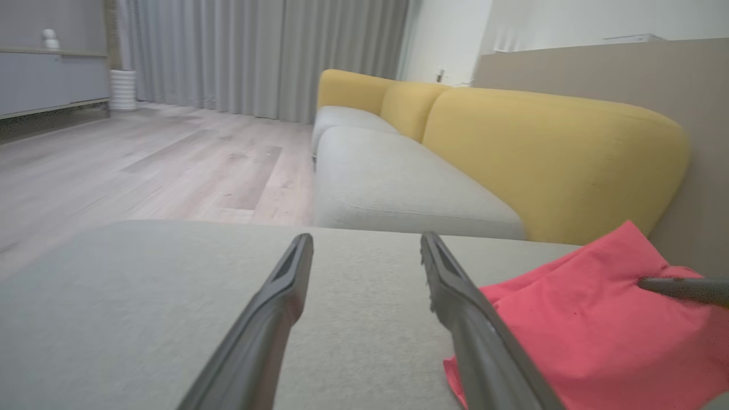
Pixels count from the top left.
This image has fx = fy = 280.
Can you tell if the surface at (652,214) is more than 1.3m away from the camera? No
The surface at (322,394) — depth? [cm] 21.1cm.
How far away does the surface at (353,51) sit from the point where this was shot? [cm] The camera is 343.5cm from the surface at (353,51).
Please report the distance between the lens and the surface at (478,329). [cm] That's 6.7cm.
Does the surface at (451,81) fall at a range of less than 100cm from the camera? No
